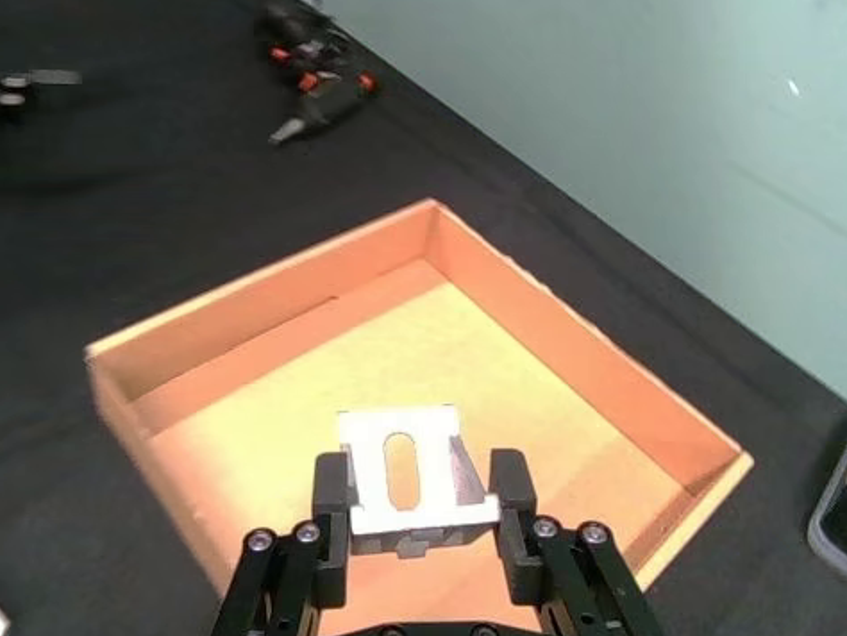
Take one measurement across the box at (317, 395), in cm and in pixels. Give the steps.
Actual size ~ 25.4 cm
Edge pixels: (97, 397), (673, 392)
Size in pixels = sqrt((673 - 97)**2 + (397 - 392)**2) = 576 px
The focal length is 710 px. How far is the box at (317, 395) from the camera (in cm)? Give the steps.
Depth = focal length * actual size / size in pixels = 710 * 25.4 / 576 = 31.3 cm
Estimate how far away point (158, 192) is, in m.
0.42
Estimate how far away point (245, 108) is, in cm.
50.4
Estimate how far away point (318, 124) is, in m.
0.49
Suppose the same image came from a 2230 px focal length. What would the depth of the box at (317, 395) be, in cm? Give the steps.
Depth = focal length * actual size / size in pixels = 2230 * 25.4 / 576 = 98.3 cm
